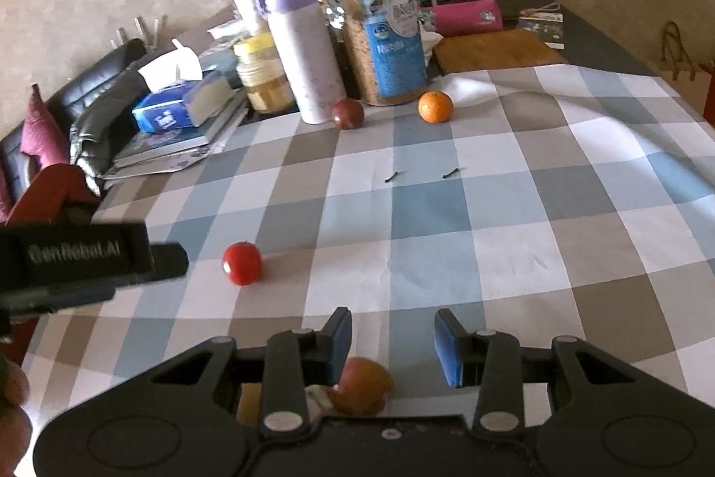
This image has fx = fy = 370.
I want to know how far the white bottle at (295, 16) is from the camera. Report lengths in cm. 35.8
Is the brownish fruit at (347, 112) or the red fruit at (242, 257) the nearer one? red fruit
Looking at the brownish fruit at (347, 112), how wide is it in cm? 3.6
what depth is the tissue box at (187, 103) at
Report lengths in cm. 47.4
